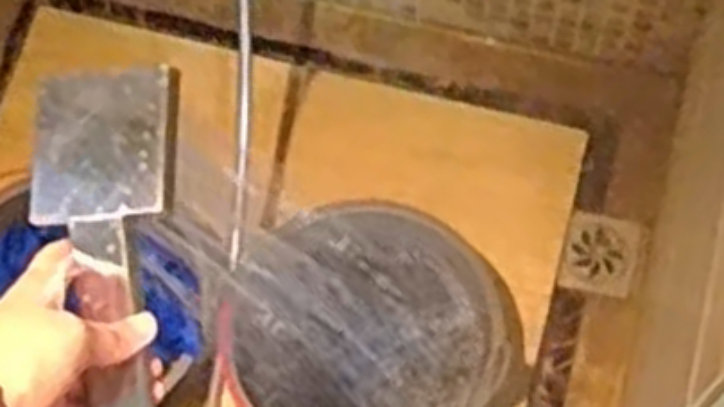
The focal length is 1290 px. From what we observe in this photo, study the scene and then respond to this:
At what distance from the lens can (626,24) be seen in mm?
1477

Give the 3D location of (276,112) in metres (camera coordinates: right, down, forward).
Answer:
(-0.102, -0.110, 1.558)

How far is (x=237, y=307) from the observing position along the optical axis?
1.30 m

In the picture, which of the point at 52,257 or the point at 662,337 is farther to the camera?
the point at 662,337

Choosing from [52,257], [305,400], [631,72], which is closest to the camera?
[52,257]

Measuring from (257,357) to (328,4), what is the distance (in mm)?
542

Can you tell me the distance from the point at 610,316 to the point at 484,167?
0.23 meters

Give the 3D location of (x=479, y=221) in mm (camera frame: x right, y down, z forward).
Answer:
(138, 21, 1509)

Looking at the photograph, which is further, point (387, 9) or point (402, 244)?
point (387, 9)

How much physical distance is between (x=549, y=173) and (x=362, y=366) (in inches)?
14.26

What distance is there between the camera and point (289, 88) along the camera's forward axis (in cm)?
157.0

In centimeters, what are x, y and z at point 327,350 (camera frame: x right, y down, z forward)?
(-3.6, 15.0, 130.9)

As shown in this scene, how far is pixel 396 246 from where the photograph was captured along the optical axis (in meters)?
1.36

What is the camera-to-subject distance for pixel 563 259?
1521 mm

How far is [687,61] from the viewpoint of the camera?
58.80 inches

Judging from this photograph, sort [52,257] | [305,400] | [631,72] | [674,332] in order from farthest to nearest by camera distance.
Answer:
[631,72] → [674,332] → [305,400] → [52,257]

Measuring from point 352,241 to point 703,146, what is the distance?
42.7 centimetres

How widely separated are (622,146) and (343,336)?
46.2 centimetres

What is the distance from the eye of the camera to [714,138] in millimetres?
1440

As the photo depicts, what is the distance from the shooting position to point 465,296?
1.34m

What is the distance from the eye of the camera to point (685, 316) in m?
1.41

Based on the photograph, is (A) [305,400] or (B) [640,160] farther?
(B) [640,160]

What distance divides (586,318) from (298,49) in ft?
1.60
